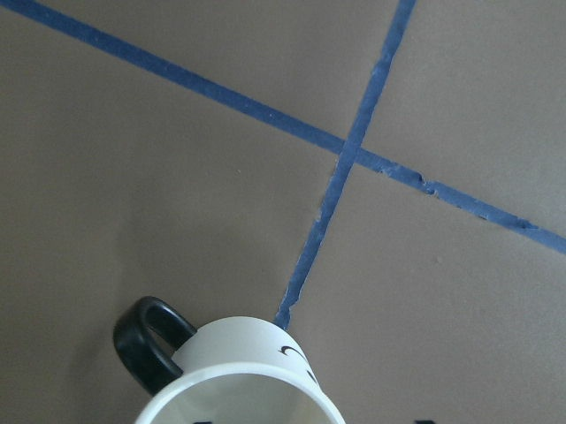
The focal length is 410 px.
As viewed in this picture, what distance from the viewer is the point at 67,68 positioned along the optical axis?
23.0cm

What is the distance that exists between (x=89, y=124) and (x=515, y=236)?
270 mm

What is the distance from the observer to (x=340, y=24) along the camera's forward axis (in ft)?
0.809

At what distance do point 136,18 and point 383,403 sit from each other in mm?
276

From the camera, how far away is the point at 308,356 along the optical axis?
254mm

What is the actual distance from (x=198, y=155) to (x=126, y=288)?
0.289 feet

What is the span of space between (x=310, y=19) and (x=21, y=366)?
263 mm

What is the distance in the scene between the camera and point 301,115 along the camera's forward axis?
0.810 ft

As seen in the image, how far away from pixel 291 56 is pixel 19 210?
0.588 feet

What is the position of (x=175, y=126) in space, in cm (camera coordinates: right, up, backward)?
(-6.3, 5.1, -23.9)

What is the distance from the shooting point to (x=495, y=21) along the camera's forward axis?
0.845ft

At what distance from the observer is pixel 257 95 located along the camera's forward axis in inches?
9.58

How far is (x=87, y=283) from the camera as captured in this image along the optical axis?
0.237 metres

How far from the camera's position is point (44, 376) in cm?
23.6

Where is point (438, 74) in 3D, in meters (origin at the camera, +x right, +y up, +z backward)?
(0.096, 0.087, -0.255)

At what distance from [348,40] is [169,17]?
0.345ft

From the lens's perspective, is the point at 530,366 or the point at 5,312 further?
the point at 530,366

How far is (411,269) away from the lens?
0.259 m

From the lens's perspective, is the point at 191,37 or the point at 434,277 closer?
the point at 191,37

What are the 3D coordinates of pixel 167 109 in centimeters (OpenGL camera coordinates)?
(-6.7, 6.1, -23.8)

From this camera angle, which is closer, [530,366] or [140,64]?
[140,64]
